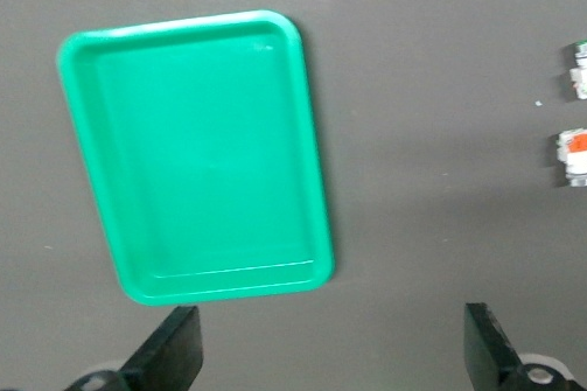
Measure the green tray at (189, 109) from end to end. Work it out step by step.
Real size ≈ 33.2 cm
Opposite edges: (174, 21), (216, 299)
Size in the image = √((216 − 174)² + (299 − 21)²) = 281 px
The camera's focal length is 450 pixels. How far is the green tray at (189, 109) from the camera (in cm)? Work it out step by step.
Distance = focal length × real size ÷ size in the image = 450 × 33.2 ÷ 281 = 53.2 cm
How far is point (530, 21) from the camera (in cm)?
50.0
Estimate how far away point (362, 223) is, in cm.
56.2
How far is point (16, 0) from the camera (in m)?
0.493
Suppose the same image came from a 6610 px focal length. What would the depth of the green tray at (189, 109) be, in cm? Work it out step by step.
Distance = focal length × real size ÷ size in the image = 6610 × 33.2 ÷ 281 = 781.0 cm
